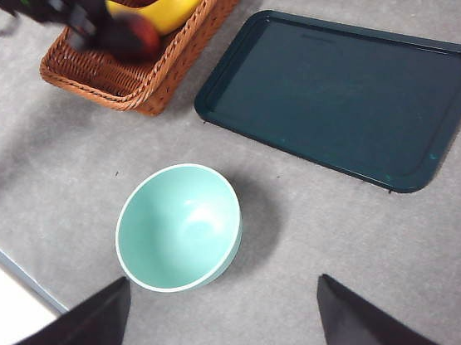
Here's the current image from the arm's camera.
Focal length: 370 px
How far should the hand move laterally to line up with the dark tray seen at (341, 92)? In mm, please.
right by 122

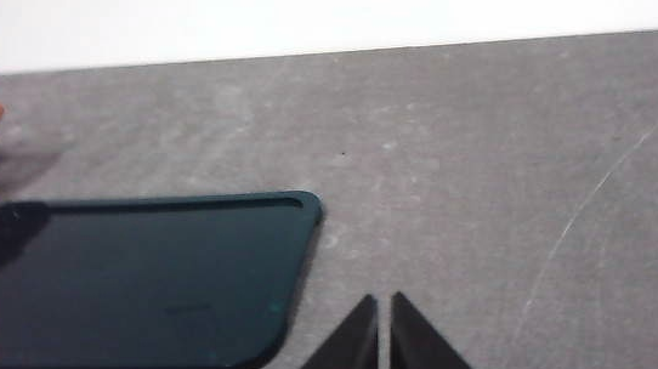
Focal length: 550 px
How far should the hand move laterally to line up with the dark tray seen at (141, 280)? In mm, please.
left by 149

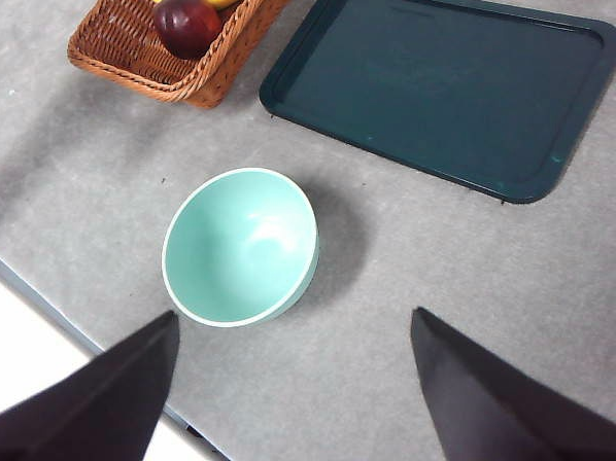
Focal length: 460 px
How far should the hand move laterally to line up with the dark maroon plum seen at (187, 25)? In mm, please.
left by 101

